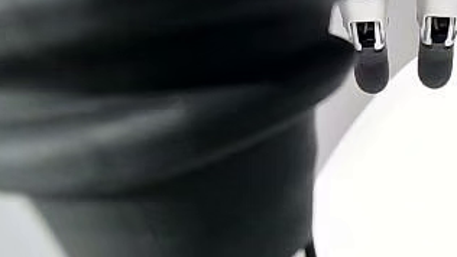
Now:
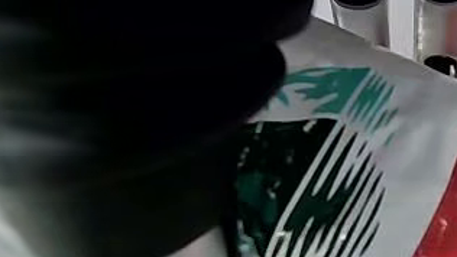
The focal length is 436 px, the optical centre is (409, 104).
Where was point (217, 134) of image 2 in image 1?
on the gripper
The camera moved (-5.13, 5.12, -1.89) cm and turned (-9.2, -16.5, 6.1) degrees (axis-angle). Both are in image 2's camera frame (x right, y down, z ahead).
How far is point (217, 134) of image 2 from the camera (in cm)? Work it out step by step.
Match in image 1: it moves with the camera, so can't triangulate
Estimated depth ≈ 5.4 cm
